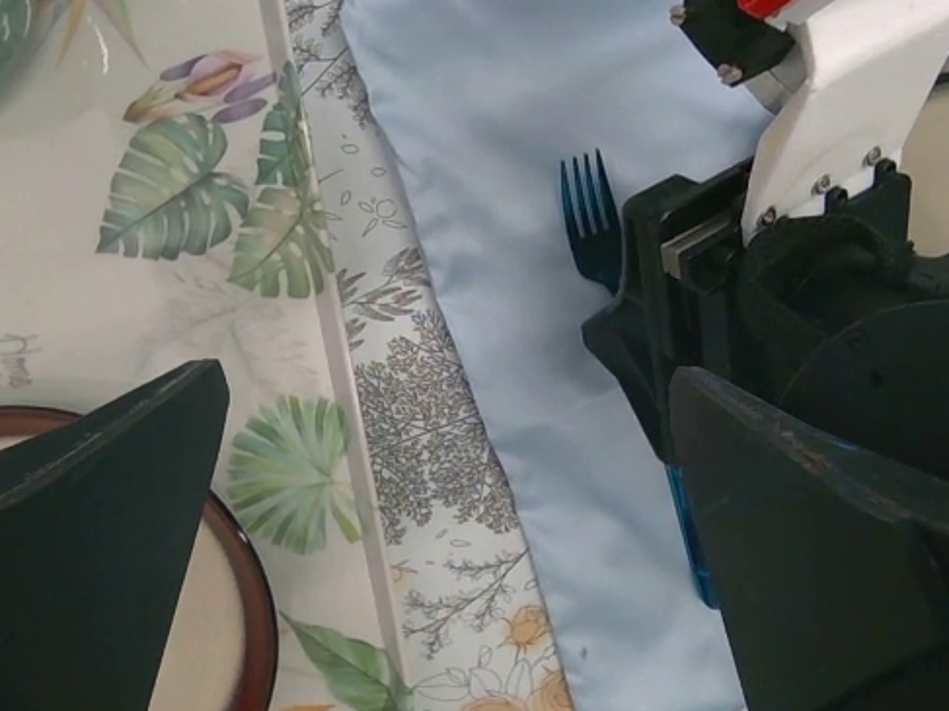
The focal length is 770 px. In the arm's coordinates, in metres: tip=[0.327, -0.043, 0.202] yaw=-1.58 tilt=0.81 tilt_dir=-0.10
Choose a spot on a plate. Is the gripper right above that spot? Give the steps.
Plate: pixel (219, 673)
Spot straight below the gripper: (412, 300)
Offset right in the image ≈ -0.085 m
Offset up in the image ≈ -0.161 m
Image right, in the arm's axes = (cos(yaw), sin(yaw)) = (cos(-1.58), sin(-1.58)) = (-0.009, -1.000)
Image up, in the arm's axes = (-sin(yaw), cos(yaw)) = (1.000, -0.009)
Move = offset right × image right + offset up × image up = -0.085 × (-0.009, -1.000) + (-0.161) × (1.000, -0.009) = (-0.160, 0.086) m
New position = tip + move = (0.327, -0.043) + (-0.160, 0.086) = (0.167, 0.043) m
Distance to move = √((-0.160)² + 0.086²) = 0.182 m
Lined up (within 0.02 m)? 0.182 ≥ 0.02, so no
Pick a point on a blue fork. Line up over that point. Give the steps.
Blue fork: pixel (591, 215)
Spot straight below the gripper: (412, 300)
Offset right in the image ≈ 0.077 m
Offset up in the image ≈ 0.037 m
Image right, in the arm's axes = (cos(yaw), sin(yaw)) = (cos(-1.58), sin(-1.58)) = (-0.009, -1.000)
Image up, in the arm's axes = (-sin(yaw), cos(yaw)) = (1.000, -0.009)
Move = offset right × image right + offset up × image up = 0.077 × (-0.009, -1.000) + 0.037 × (1.000, -0.009) = (0.036, -0.077) m
New position = tip + move = (0.327, -0.043) + (0.036, -0.077) = (0.363, -0.120) m
Distance to move = √(0.036² + (-0.077)²) = 0.085 m
Lined up to begin with (within 0.02 m)? 0.085 ≥ 0.02, so no
